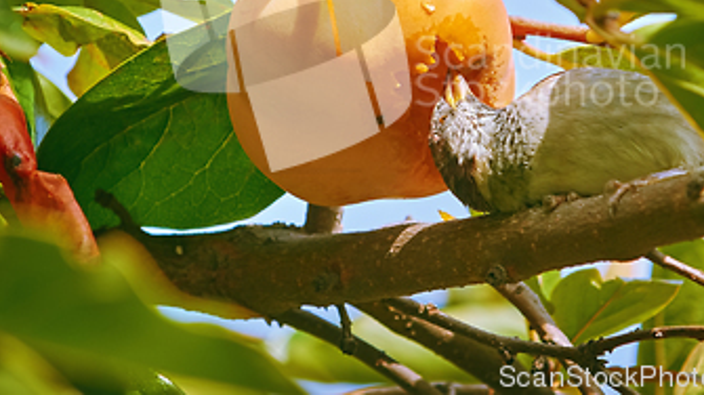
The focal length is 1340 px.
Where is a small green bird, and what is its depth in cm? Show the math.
Position in the image: (560, 139)
Opposite edges: (431, 152), (692, 127)
Size in pixels = sqrt((692 - 431)**2 + (152 - 127)**2) = 262 px
Physical size ~ 7.3 cm
Distance from the camera = focal length * physical size / size in pixels = 1340 * 7.3 / 262 = 37.3 cm
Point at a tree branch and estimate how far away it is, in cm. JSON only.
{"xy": [446, 248], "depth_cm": 37.8}
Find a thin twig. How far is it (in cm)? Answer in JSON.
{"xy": [585, 349], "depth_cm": 39.2}
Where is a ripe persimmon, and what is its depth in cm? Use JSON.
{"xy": [360, 59], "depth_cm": 36.8}
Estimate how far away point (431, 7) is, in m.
0.373
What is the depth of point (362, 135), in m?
0.377
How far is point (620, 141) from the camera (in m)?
0.367
